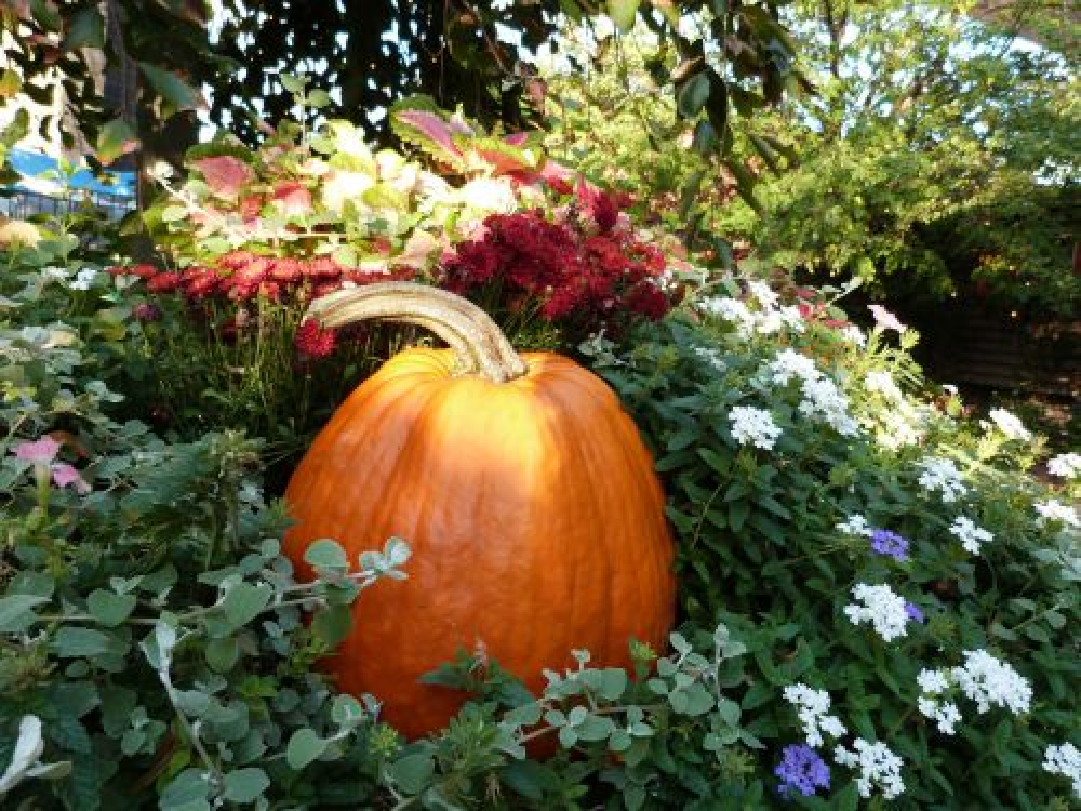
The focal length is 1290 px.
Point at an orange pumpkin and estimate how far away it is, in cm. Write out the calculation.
Location: (481, 509)
Edge pixels: (372, 288), (558, 665)
Size in pixels = sqrt((558 - 372)^2 + (665 - 288)^2) = 420 px
Real size ≈ 31.4 cm
Distance from the camera = focal length * real size / size in pixels = 1290 * 31.4 / 420 = 96.4 cm
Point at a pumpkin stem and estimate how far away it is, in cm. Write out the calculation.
Location: (431, 316)
Edge pixels: (316, 299), (524, 362)
Size in pixels = sqrt((524 - 316)^2 + (362 - 299)^2) = 217 px
Real size ≈ 17.1 cm
Distance from the camera = focal length * real size / size in pixels = 1290 * 17.1 / 217 = 101.7 cm
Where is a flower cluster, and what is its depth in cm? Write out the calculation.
Location: (563, 269)
Edge pixels: (446, 258), (675, 293)
Size in pixels = sqrt((675 - 446)^2 + (293 - 258)^2) = 232 px
Real size ≈ 20.5 cm
Distance from the camera = focal length * real size / size in pixels = 1290 * 20.5 / 232 = 114.0 cm
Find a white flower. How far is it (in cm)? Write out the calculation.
Location: (993, 684)
Edge pixels: (961, 667), (1028, 703)
Size in pixels = sqrt((1028 - 961)^2 + (703 - 667)^2) = 76 px
Real size ≈ 5.8 cm
Distance from the camera = focal length * real size / size in pixels = 1290 * 5.8 / 76 = 98.4 cm
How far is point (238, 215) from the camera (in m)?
1.34
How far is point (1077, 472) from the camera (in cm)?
127.5
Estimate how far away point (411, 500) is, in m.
0.95
